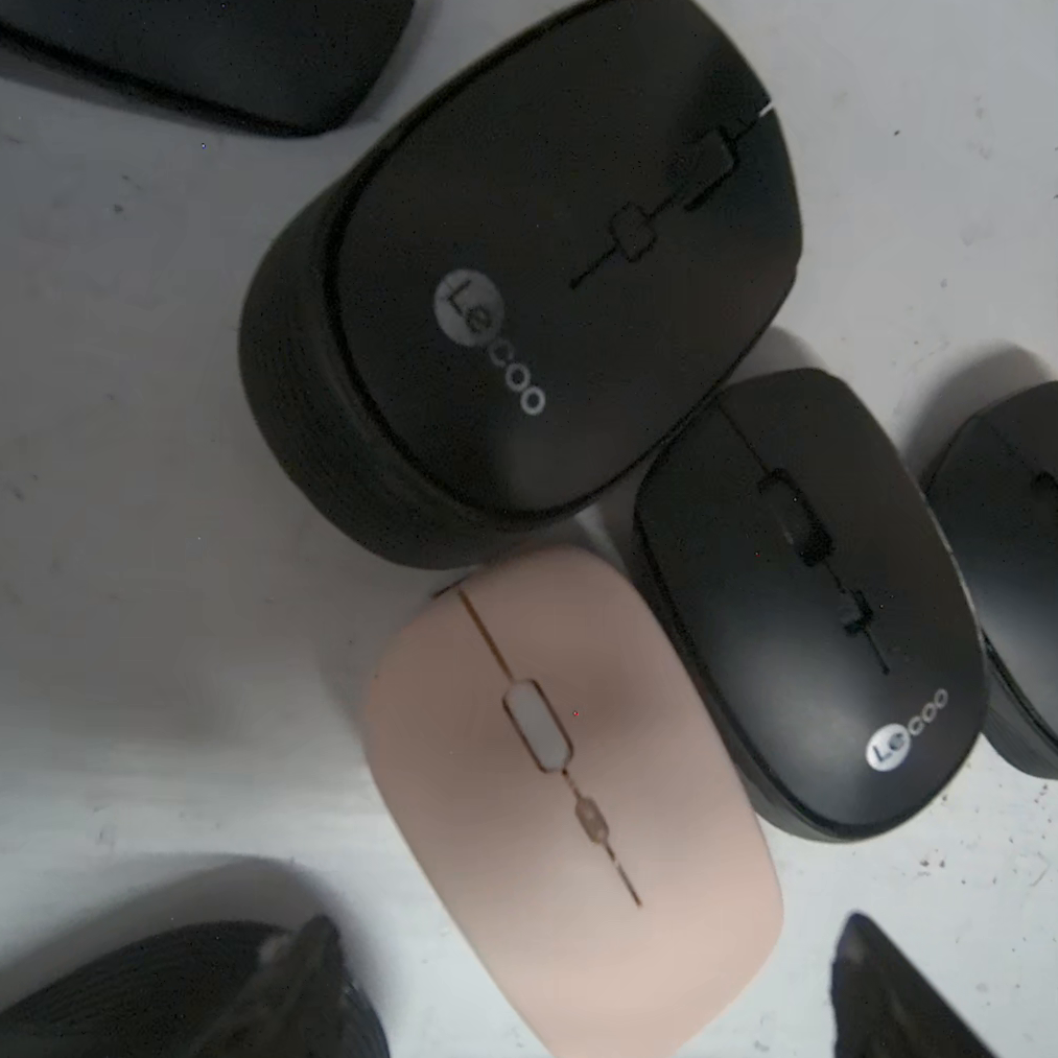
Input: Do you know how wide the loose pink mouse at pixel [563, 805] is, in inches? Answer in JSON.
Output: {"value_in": 2.2}
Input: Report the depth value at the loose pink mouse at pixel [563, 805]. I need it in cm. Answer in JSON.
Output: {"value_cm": 11.9}
